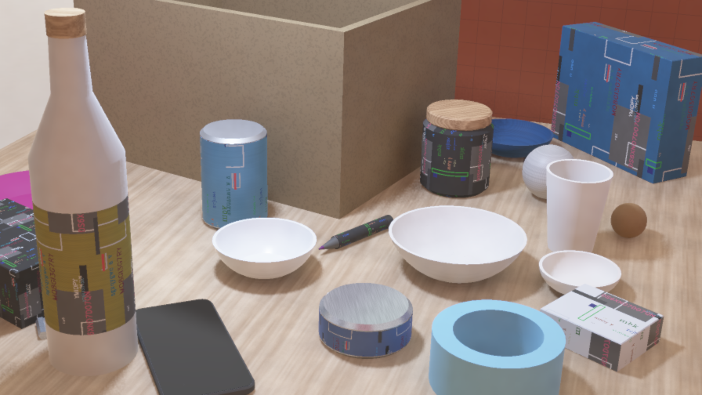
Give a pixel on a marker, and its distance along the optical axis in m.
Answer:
[358,233], 1.085 m

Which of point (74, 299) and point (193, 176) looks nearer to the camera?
point (74, 299)

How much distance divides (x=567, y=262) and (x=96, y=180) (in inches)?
19.76

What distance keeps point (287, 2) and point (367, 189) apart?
38.1 cm

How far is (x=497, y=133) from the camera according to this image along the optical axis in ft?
4.613

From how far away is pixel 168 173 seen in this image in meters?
1.263

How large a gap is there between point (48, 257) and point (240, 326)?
0.651 feet

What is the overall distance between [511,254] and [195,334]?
0.341 meters

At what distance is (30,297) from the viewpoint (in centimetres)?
90.1

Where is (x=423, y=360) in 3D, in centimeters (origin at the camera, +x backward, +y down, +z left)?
(-87.3, 14.3, -6.4)

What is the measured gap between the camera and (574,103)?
1378 mm

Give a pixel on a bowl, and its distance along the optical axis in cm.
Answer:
[518,136], 140.3 cm

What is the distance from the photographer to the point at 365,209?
1174 millimetres

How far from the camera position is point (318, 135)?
1.123 m

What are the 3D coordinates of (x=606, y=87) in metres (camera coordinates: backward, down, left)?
(-1.319, -0.147, -0.340)

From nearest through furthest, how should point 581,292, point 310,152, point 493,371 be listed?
point 493,371
point 581,292
point 310,152

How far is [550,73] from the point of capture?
63.74 inches

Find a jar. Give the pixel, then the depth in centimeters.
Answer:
[457,148], 118.3 centimeters

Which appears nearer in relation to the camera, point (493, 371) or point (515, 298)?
point (493, 371)

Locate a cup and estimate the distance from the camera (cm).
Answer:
(575, 203), 104.0 cm

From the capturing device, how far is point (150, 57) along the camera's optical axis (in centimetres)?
121.7
